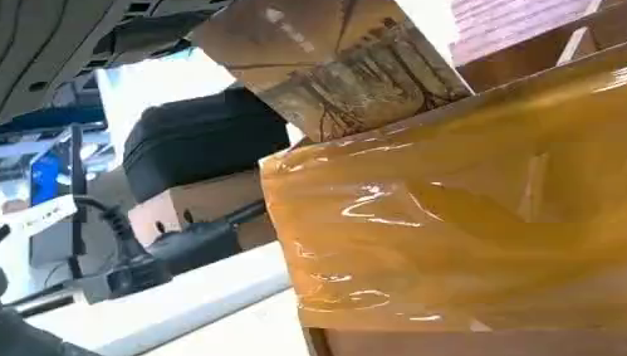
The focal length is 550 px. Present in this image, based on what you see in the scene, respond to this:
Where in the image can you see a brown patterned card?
(338, 44)

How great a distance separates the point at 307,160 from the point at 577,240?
0.081m

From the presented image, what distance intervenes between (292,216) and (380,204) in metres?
0.037

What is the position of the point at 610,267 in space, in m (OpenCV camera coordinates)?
(0.065, 0.020, 0.114)

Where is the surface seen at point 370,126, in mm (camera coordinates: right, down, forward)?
(16, -15, 154)

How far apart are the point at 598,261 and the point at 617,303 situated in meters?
0.011

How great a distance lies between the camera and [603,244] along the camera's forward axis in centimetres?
11.4

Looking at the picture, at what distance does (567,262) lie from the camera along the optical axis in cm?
12.1

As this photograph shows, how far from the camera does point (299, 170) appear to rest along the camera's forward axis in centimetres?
17.0

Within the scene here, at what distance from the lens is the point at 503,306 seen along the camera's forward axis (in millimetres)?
135

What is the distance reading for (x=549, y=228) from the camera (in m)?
0.121

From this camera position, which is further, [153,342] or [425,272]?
[153,342]

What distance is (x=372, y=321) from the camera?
165mm

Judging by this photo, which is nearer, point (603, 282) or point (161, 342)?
point (603, 282)

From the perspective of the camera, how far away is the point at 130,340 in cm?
29.5

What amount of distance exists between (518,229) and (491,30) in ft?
0.573

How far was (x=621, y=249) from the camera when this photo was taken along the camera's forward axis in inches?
4.40
